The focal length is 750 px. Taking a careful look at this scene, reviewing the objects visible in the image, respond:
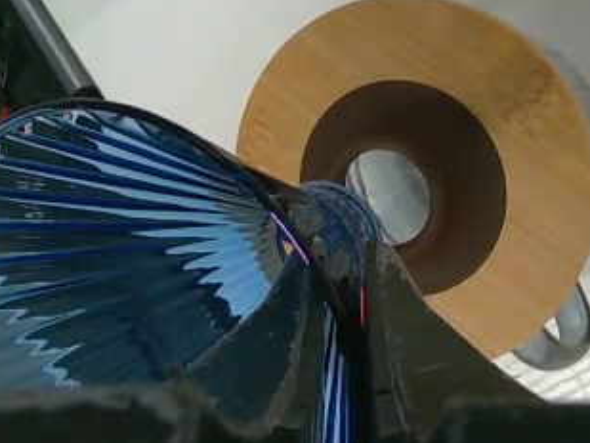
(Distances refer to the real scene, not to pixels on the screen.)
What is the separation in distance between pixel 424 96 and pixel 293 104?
47mm

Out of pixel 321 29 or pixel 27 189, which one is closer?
pixel 27 189

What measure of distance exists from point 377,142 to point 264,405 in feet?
0.560

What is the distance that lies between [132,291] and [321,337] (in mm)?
100

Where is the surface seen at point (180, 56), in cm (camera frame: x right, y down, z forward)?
(-6.0, -8.7, 39.5)

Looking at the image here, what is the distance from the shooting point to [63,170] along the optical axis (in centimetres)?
16.3

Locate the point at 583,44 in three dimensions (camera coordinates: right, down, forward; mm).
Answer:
(118, -72, 293)

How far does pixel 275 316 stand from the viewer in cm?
10.2

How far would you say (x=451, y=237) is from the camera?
22.8 cm

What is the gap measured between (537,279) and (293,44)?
0.108 m

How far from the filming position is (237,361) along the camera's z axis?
87 millimetres

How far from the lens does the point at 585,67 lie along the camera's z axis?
29.5 centimetres

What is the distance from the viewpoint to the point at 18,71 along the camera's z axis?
1.442 feet

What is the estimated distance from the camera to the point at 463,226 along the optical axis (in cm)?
22.5

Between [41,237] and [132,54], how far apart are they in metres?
0.259

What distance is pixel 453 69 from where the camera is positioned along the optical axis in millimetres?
217

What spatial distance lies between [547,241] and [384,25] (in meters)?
0.081

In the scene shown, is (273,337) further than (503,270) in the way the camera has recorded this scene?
No

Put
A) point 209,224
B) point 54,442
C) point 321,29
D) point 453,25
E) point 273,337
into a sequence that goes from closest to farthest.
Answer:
point 54,442 < point 273,337 < point 209,224 < point 453,25 < point 321,29

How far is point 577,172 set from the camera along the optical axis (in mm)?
208

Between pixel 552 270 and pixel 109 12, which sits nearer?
pixel 552 270

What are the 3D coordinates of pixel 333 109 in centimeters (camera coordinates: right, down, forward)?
(1.3, -3.6, 24.1)

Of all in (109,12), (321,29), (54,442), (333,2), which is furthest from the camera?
(109,12)
